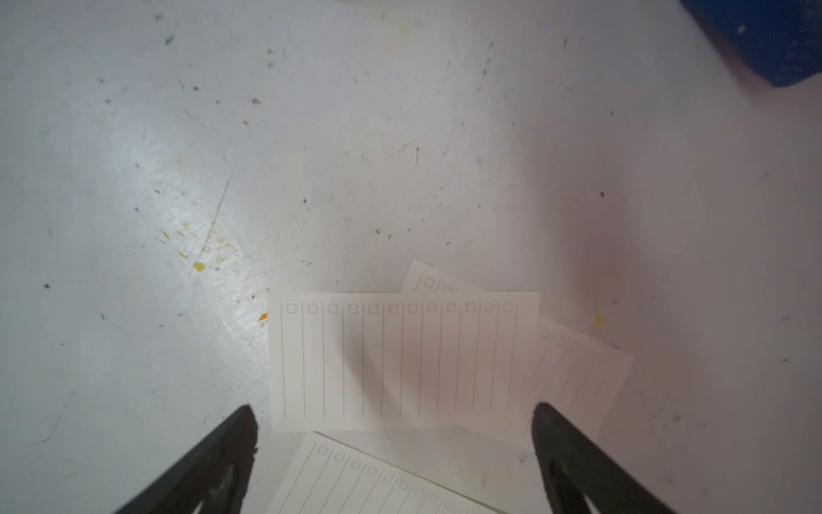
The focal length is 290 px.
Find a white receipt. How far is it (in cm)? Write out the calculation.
Position in the image: (381, 359)
Endpoints: (269, 362), (525, 360)
Size in pixels = sqrt((525 - 269)^2 + (362 - 360)^2) = 256 px
Physical size ≈ 13.9 cm
Depth = focal length * physical size / size in pixels = 290 * 13.9 / 256 = 15.7 cm
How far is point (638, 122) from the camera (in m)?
0.149
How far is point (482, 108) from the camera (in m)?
0.140
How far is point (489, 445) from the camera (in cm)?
16.9
